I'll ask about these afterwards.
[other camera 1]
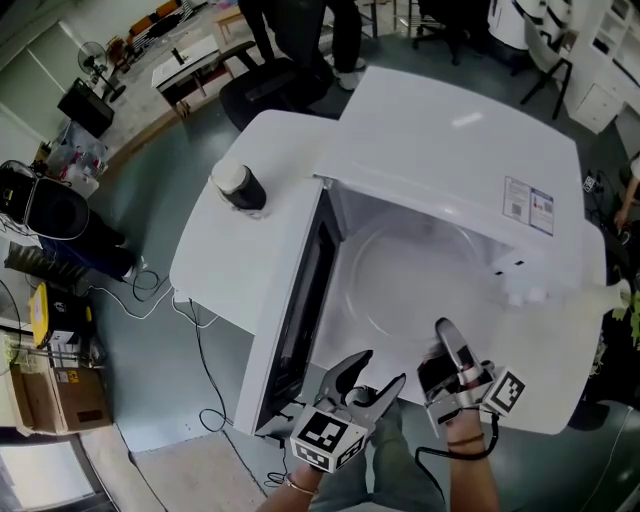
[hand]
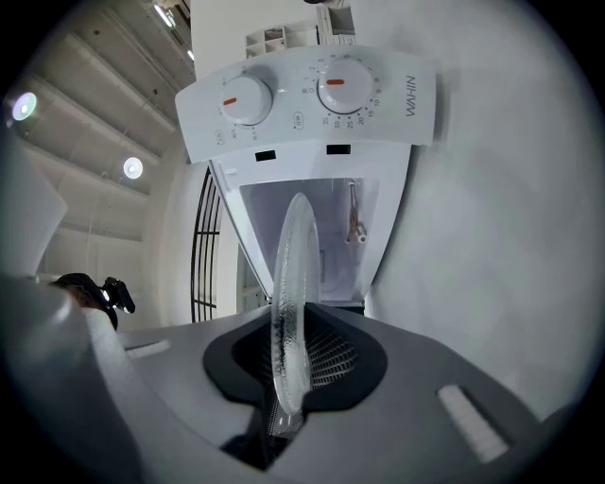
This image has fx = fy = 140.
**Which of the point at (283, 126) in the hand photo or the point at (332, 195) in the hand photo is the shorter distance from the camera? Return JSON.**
{"answer": "point at (283, 126) in the hand photo"}

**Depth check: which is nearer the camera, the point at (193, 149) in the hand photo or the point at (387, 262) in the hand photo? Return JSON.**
{"answer": "point at (193, 149) in the hand photo"}

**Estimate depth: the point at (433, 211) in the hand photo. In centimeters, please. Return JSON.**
{"answer_cm": 11.1}

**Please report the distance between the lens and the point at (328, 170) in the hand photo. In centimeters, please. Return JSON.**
{"answer_cm": 14.6}

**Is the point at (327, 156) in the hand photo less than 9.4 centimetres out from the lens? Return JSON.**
{"answer": false}

